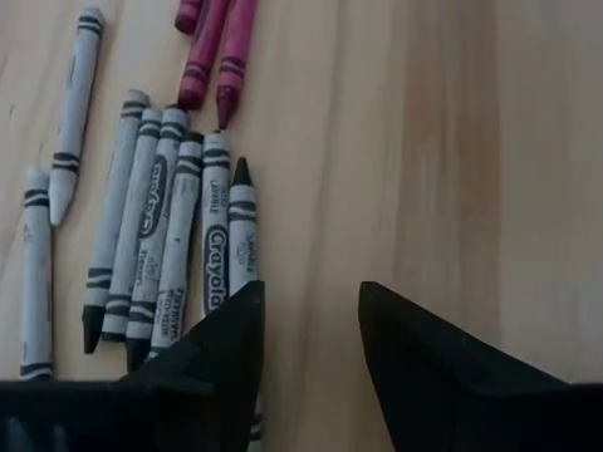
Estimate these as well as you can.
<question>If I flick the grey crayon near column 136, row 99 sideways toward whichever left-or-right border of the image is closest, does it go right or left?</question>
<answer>Left</answer>
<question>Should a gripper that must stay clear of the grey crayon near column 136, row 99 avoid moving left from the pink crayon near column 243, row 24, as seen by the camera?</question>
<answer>Yes</answer>
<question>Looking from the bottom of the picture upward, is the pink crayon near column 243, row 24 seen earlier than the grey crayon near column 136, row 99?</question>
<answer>No</answer>
